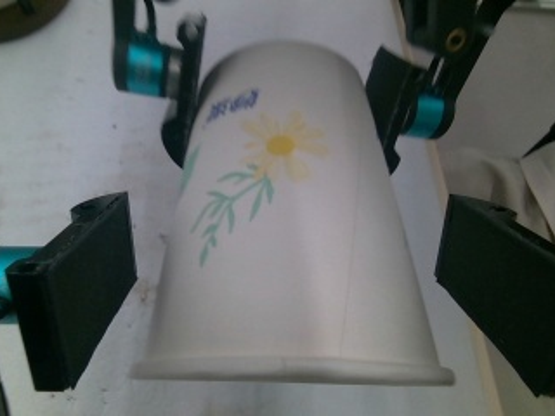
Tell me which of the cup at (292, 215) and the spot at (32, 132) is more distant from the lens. spot at (32, 132)
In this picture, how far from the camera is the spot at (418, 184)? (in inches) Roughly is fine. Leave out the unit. 9
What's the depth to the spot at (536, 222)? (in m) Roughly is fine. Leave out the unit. 0.37
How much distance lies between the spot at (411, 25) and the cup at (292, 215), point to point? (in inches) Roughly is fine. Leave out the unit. 3
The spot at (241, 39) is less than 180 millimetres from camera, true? Nope.
